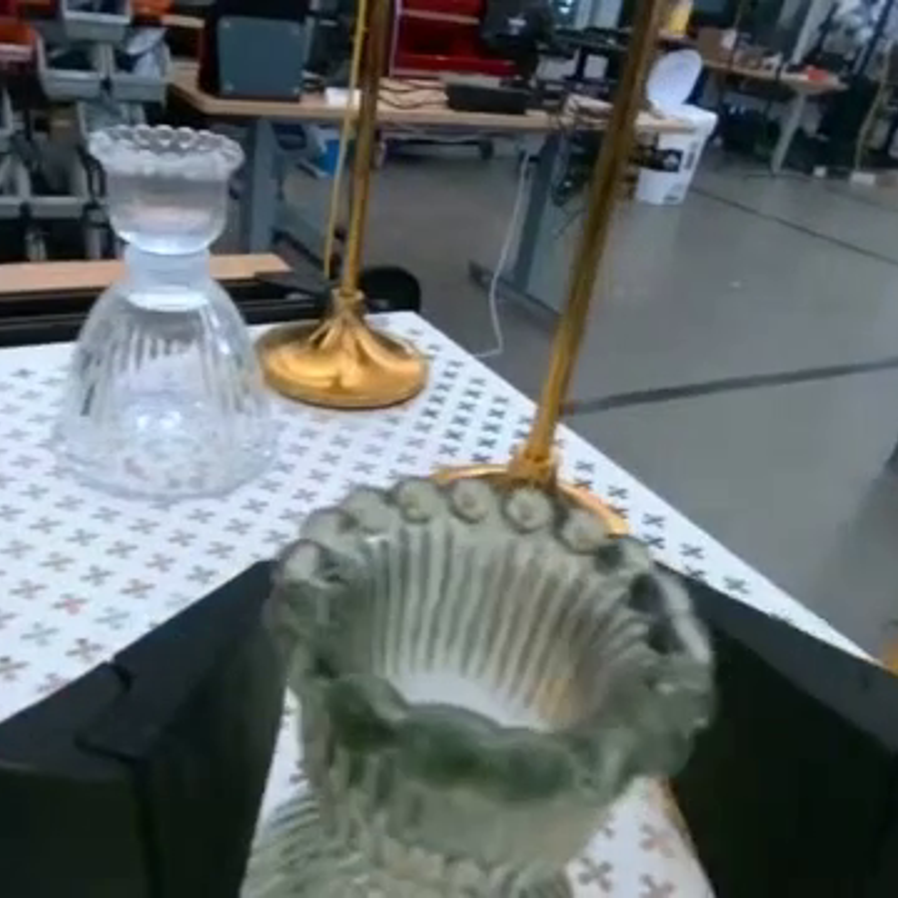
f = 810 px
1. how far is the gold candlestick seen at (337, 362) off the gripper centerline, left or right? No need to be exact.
left: 1 inch
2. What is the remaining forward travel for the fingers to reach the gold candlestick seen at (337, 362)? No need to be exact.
7 inches
